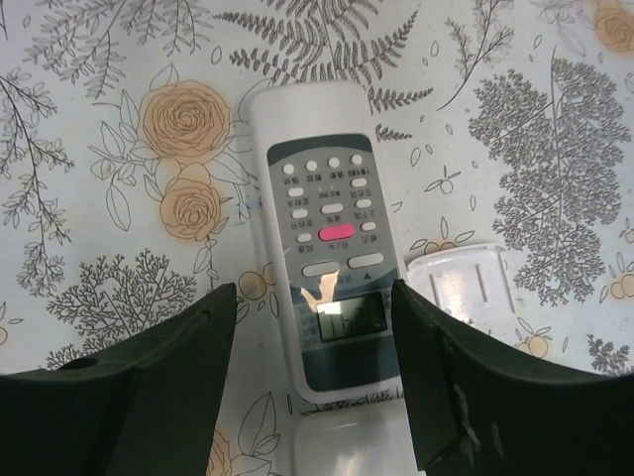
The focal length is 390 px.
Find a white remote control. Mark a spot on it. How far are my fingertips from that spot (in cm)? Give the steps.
Where the fingertips would meet: at (313, 292), depth ~ 14.9 cm
White remote control: at (338, 263), depth ~ 15.7 cm
Ahead = object depth - fingertip depth = 15.7 - 14.9 = 0.8 cm
Right of the fingertips ~ 1.0 cm
Down from the fingertips ~ -1.1 cm
Total distance = sqrt(ahead**2 + right**2 + down**2) = sqrt(0.8**2 + 1.0**2 + (-1.1)**2) = 1.7 cm
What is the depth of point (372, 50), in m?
0.193
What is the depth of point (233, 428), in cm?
15.8
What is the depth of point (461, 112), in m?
0.194
